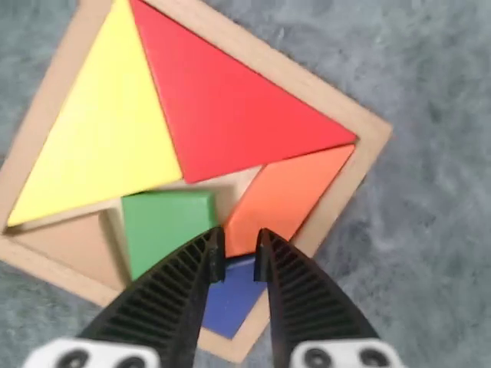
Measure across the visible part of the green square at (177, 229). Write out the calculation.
Real size ≈ 3.6 cm
Edge pixels: (125, 238), (218, 223)
Size in the image = sqrt((218 - 125)^2 + (238 - 223)^2) = 94 px
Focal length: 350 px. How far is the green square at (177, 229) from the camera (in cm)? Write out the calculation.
Distance from the camera = focal length * real size / size in the image = 350 * 3.6 / 94 = 13.4 cm
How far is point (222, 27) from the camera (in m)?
0.12
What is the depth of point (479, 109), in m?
0.15
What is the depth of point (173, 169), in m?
0.13
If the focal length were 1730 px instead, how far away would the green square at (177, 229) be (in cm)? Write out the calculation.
Distance from the camera = focal length * real size / size in the image = 1730 * 3.6 / 94 = 66.3 cm
